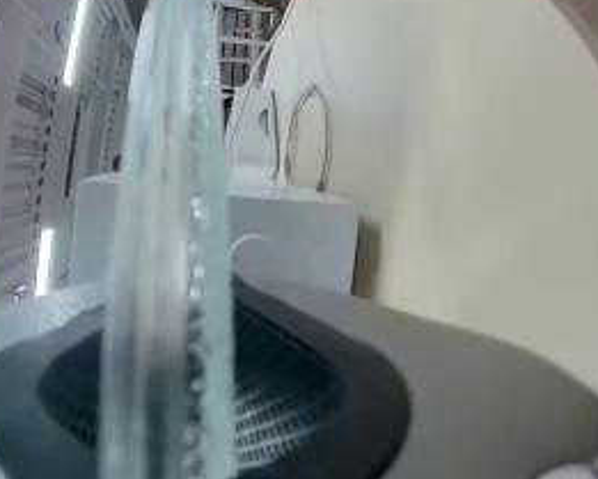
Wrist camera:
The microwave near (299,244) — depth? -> I'd say 28 cm.
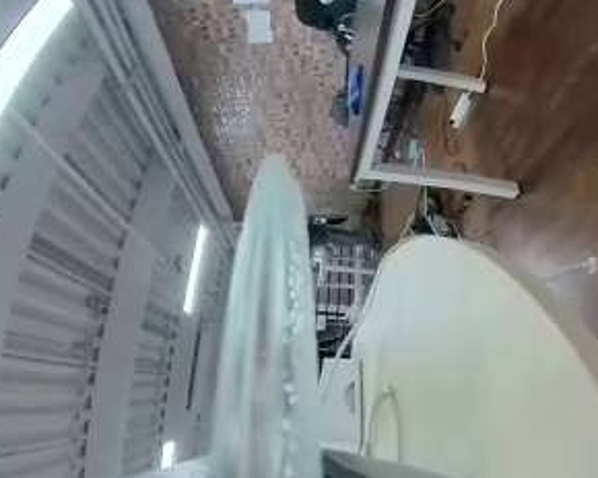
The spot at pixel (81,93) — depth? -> I'd say 195 cm.
